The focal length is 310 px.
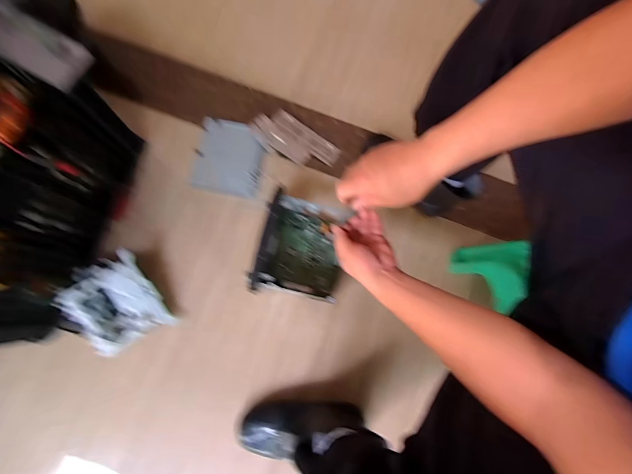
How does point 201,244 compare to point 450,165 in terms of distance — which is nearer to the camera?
point 450,165

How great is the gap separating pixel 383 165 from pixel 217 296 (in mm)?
500

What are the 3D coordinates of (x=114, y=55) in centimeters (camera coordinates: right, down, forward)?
(-50.1, -45.0, 76.3)

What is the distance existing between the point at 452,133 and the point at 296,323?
511 millimetres

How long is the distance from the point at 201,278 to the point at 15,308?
309 millimetres

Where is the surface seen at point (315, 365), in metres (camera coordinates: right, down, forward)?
(-0.001, 0.278, 0.664)

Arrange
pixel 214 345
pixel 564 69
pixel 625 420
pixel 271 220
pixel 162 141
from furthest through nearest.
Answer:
pixel 162 141 > pixel 214 345 > pixel 271 220 > pixel 564 69 > pixel 625 420

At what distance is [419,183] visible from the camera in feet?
1.14

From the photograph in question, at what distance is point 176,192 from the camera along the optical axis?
722mm

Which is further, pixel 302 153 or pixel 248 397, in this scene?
pixel 302 153

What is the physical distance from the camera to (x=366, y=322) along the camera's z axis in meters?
0.67

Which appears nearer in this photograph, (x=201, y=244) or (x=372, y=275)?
(x=372, y=275)

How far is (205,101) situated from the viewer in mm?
793

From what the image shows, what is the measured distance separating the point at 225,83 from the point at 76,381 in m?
0.75

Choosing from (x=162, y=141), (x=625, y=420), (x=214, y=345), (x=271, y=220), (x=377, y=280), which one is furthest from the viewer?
(x=162, y=141)

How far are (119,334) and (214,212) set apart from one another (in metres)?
0.32

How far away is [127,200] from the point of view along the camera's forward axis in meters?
0.70

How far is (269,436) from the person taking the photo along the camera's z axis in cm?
58.9

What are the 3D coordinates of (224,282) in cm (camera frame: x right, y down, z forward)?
(-20.7, 10.3, 70.0)

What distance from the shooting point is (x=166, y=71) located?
0.79 m

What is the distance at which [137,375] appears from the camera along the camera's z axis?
63.2cm

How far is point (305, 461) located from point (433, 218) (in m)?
0.56

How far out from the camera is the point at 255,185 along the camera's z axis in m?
0.73
